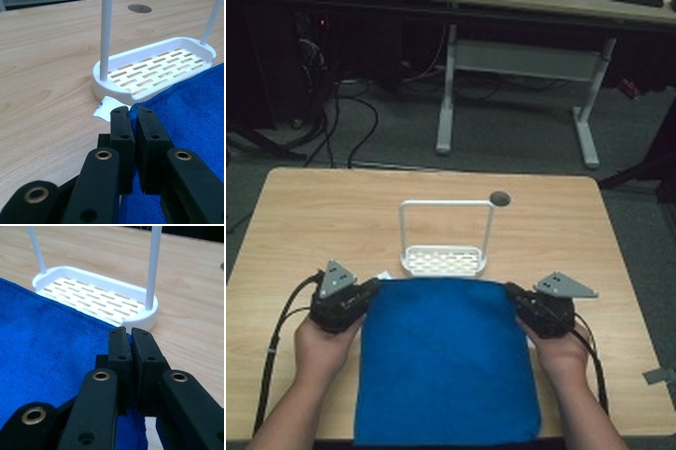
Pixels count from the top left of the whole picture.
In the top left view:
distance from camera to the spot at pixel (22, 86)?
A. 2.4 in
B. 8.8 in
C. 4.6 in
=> B
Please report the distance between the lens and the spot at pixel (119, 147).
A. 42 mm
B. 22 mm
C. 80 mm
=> C
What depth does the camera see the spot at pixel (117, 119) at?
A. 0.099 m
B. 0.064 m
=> A
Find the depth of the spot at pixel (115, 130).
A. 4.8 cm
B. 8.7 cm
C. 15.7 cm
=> B
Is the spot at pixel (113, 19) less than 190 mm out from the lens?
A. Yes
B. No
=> B
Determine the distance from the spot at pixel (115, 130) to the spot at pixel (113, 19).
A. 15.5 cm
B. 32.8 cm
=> B
